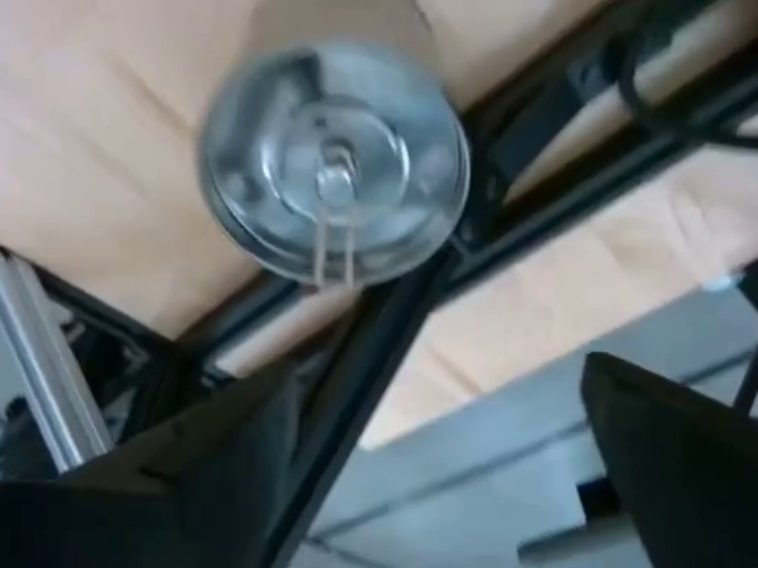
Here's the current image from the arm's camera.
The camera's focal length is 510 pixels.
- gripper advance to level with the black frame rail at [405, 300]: 70 millimeters.
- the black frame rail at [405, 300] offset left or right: 6 millimeters to the left.
